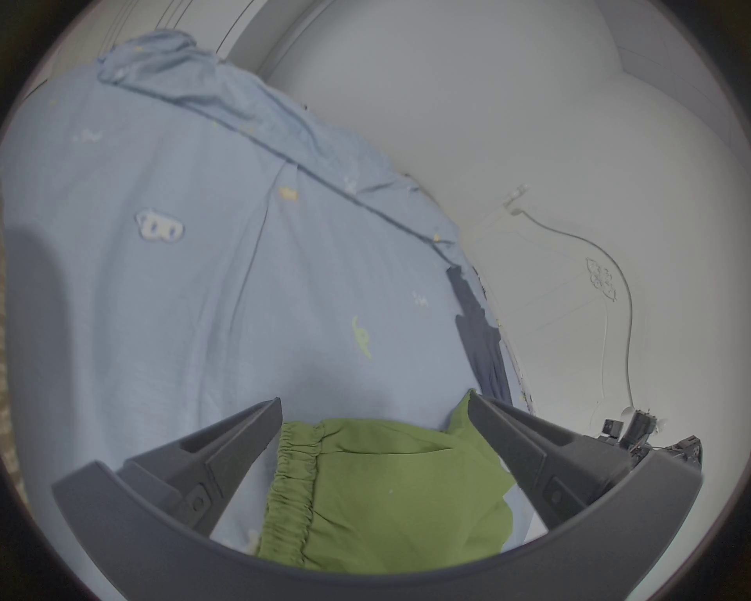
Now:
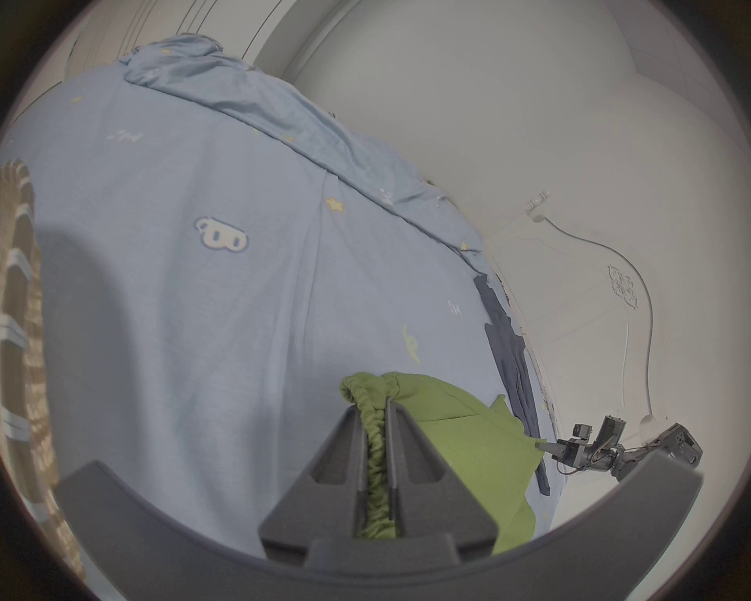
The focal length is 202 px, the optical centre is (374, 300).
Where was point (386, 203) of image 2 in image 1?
[349, 192]
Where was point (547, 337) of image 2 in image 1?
[525, 329]
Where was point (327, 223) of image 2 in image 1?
[275, 211]
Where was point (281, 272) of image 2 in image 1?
[213, 261]
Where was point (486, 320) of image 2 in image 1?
[457, 312]
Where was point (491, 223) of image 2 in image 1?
[469, 217]
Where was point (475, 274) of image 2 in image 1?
[448, 265]
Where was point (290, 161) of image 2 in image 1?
[245, 151]
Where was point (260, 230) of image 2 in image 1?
[198, 219]
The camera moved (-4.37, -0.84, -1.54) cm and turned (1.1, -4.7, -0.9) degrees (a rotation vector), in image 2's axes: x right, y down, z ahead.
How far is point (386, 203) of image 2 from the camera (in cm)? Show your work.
In image 1: (349, 192)
Lens distortion: too large to triangulate
Depth: about 42.0 cm
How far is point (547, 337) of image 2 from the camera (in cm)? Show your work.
In image 1: (525, 329)
Lens distortion: too large to triangulate
Depth: about 76.6 cm
